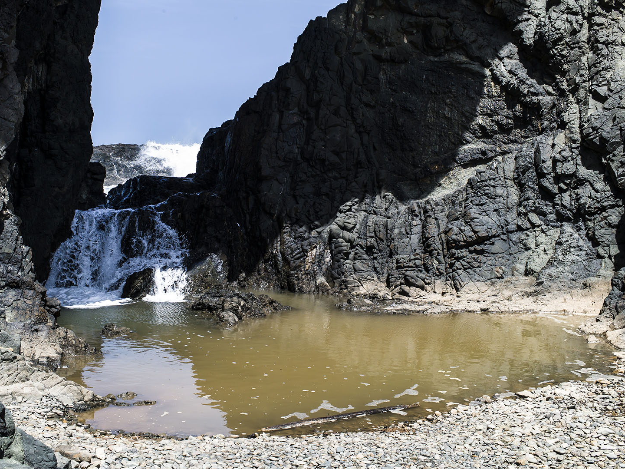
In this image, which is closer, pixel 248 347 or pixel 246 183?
pixel 248 347

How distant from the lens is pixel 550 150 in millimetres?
25285

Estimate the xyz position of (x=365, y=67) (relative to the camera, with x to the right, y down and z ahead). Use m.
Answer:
(2.82, -9.02, 29.27)

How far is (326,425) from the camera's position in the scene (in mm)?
9548

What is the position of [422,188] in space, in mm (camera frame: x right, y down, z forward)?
(5587, -2337, 27892)

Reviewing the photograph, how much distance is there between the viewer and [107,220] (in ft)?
96.1

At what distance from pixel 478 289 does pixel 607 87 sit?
10.3 metres

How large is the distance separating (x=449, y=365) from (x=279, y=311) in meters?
9.75

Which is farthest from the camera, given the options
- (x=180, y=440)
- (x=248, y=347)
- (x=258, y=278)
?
(x=258, y=278)

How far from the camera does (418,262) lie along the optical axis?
2593 cm

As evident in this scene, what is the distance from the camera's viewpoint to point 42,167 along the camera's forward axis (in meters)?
23.6

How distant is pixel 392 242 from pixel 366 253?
1.42 metres

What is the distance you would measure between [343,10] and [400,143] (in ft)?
26.7

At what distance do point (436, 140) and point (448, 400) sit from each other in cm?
1926

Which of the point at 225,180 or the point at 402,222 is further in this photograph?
the point at 225,180

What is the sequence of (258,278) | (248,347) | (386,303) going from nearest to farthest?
(248,347)
(386,303)
(258,278)

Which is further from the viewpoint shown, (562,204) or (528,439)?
(562,204)

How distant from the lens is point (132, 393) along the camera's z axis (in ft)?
35.9

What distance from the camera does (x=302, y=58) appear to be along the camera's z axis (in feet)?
97.9

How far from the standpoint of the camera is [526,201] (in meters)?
25.3

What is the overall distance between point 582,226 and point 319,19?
56.3 ft

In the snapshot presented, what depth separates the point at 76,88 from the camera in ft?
82.6

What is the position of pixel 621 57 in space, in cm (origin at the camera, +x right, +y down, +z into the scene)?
(1342, -772, 2432)
